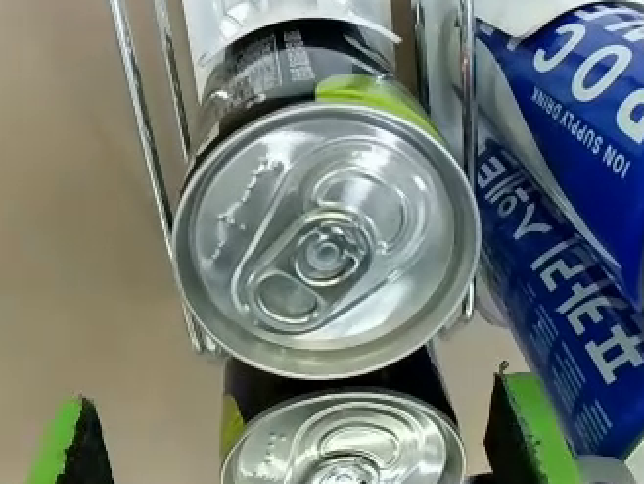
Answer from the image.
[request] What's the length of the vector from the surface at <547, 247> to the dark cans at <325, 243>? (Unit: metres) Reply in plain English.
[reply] As the crow flies, the surface at <547, 247> to the dark cans at <325, 243> is 0.086 m.
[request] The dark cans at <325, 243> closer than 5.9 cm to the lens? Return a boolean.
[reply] False
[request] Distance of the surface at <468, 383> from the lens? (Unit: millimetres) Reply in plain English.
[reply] The surface at <468, 383> appears at a camera distance of 299 mm.
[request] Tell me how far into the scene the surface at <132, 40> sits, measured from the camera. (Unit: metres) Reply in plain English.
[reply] Seen from the camera, the surface at <132, 40> lies at a depth of 0.216 m.
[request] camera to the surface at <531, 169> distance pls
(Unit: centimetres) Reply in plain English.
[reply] The range from the camera to the surface at <531, 169> is 15.8 cm.
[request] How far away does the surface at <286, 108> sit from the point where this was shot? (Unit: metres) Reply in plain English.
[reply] The surface at <286, 108> appears at a camera distance of 0.108 m.
